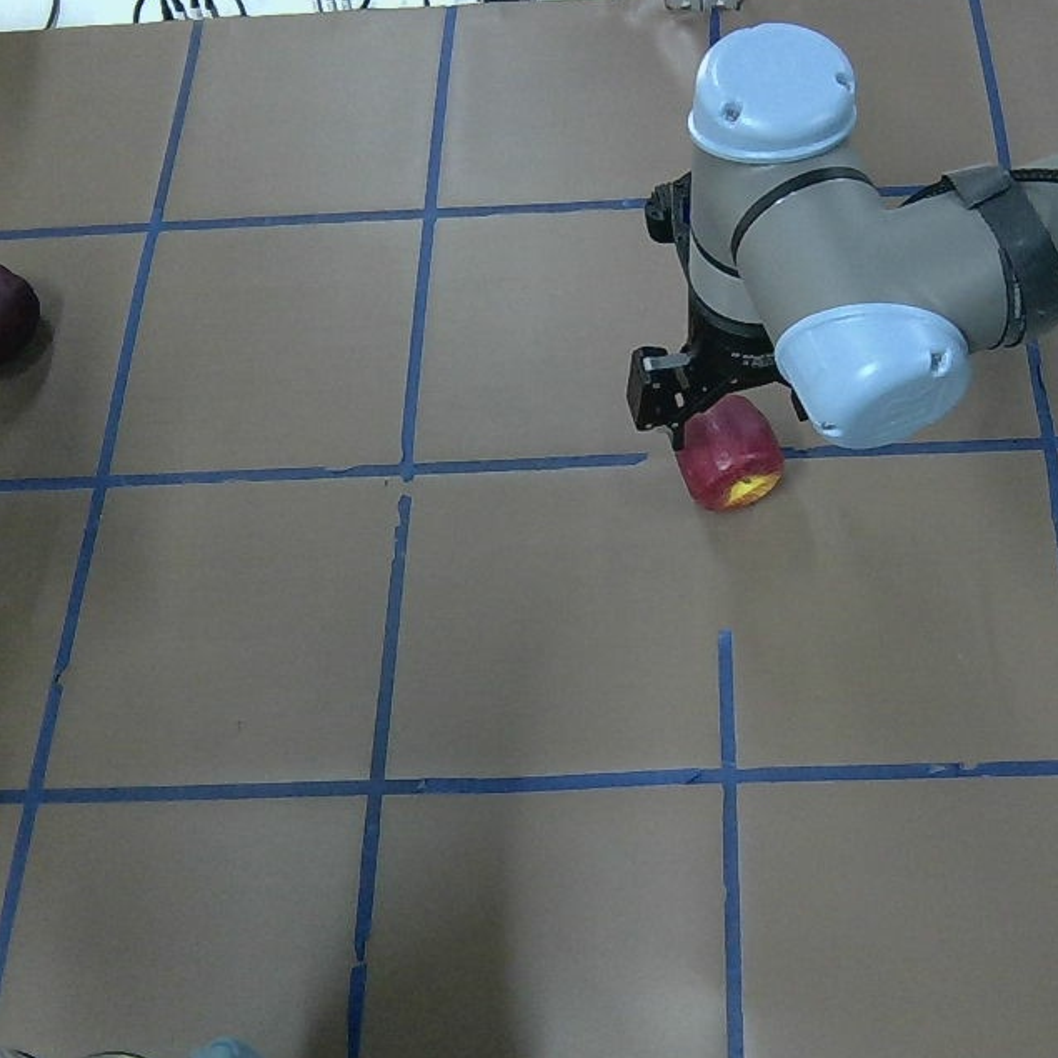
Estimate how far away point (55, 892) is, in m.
0.78
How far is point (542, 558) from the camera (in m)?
0.86
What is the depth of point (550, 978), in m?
0.74
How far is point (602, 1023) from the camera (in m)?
0.72
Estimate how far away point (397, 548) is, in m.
0.87
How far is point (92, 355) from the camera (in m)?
0.95
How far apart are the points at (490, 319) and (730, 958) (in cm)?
51.6
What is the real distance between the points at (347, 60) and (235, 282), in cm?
24.9
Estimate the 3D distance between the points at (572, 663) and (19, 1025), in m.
0.42
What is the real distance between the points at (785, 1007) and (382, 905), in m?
0.27
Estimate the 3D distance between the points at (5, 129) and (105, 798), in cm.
63.5
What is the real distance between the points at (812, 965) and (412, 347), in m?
0.55
